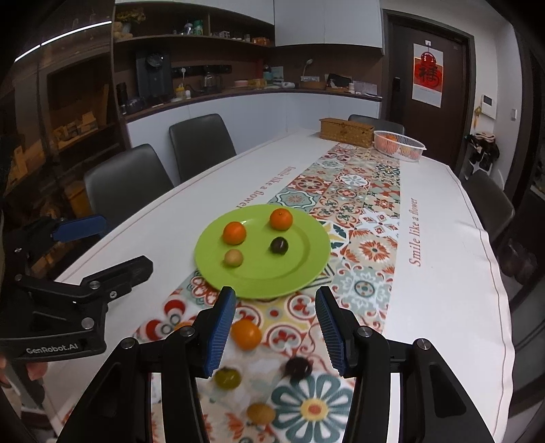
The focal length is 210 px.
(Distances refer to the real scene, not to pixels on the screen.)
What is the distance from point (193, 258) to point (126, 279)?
0.802 feet

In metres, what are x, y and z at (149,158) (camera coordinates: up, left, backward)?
(0.333, 0.558, -0.761)

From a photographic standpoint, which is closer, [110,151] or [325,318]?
[325,318]

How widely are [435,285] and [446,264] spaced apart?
0.233ft

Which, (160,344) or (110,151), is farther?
(110,151)

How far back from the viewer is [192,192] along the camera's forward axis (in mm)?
533

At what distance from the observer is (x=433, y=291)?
260 millimetres

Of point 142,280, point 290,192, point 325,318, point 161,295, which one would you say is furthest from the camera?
point 290,192

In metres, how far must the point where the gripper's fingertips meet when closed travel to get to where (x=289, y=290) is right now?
0.139

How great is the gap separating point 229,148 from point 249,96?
0.542 metres

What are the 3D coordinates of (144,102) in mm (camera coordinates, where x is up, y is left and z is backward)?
(662, 657, -739)

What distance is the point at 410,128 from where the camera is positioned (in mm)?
1674

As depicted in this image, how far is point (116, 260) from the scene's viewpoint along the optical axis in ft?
1.100

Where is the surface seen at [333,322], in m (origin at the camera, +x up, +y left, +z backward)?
(-0.039, -0.025, -0.085)

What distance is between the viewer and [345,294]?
0.277m

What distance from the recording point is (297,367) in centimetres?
18.4

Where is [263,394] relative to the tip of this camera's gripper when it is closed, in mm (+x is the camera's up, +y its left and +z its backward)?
(-134, 15, -47)

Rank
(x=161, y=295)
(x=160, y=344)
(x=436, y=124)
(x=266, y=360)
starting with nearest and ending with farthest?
(x=160, y=344) → (x=266, y=360) → (x=161, y=295) → (x=436, y=124)

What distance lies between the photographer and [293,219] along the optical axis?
0.390 m

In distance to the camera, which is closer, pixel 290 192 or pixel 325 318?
pixel 325 318

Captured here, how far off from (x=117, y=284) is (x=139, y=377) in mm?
65

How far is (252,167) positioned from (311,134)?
567 mm

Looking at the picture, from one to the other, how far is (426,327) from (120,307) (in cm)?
46.2

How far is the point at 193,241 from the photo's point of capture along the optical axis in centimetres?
37.6

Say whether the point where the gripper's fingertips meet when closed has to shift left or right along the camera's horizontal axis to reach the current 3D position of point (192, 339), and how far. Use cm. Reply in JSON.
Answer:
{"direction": "left", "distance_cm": 3.3}

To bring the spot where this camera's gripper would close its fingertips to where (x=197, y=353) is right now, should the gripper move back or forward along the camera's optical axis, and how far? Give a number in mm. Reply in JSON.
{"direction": "back", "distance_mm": 63}

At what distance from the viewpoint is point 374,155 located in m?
0.757
